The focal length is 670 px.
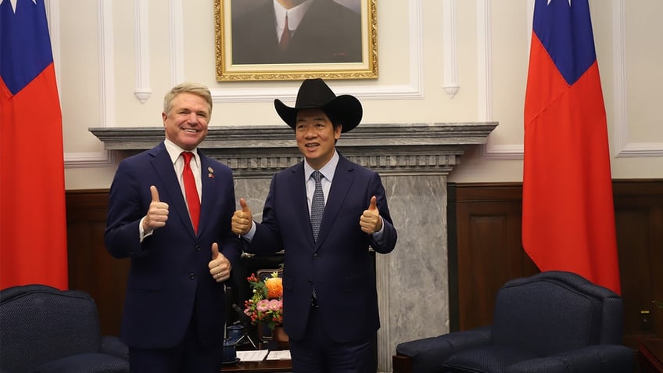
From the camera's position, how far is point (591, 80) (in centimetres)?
404

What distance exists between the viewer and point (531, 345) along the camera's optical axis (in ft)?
10.7

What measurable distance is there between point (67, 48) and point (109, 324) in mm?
1799

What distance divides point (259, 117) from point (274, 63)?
1.19 feet

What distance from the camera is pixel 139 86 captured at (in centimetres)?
430

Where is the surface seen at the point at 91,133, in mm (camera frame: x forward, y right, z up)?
(4266, -1528, 339)

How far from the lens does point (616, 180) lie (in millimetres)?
4316

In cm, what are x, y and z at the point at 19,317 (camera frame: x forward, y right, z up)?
(322, -150, -63)

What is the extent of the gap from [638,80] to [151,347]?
3.58 metres

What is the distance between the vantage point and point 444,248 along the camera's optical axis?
4.27m

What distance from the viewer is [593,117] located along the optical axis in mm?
4023

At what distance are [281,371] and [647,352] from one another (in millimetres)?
1814

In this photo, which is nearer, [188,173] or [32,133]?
[188,173]

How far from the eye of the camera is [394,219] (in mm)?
4270

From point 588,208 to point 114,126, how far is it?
2.99 metres

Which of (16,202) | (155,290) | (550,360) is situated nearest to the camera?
(155,290)

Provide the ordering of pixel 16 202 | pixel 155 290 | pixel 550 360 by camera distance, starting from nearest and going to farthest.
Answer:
pixel 155 290, pixel 550 360, pixel 16 202

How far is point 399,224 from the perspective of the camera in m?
4.26

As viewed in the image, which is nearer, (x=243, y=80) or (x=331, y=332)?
(x=331, y=332)

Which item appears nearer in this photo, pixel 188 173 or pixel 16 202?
pixel 188 173

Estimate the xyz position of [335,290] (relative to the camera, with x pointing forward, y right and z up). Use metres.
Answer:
(2.35, 0.01, -0.37)

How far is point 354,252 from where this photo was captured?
243cm

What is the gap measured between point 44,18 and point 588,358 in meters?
3.52
